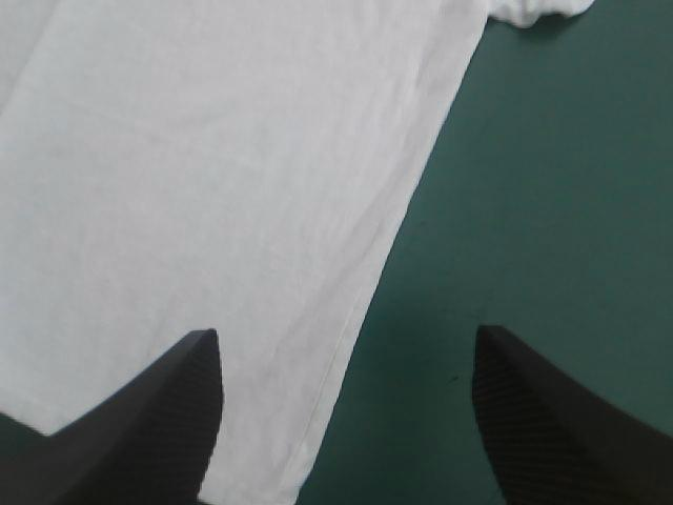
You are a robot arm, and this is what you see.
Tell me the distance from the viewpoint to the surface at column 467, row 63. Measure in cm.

It's roughly 36.2 cm from the lens.

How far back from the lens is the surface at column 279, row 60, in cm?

37.3 cm from the camera.

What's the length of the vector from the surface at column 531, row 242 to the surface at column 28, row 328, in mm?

roughly 339 mm

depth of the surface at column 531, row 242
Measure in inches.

13.3 in or so.

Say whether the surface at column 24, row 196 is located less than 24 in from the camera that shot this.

Yes.

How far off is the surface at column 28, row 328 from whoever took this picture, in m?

The camera is 0.355 m from the surface at column 28, row 328.

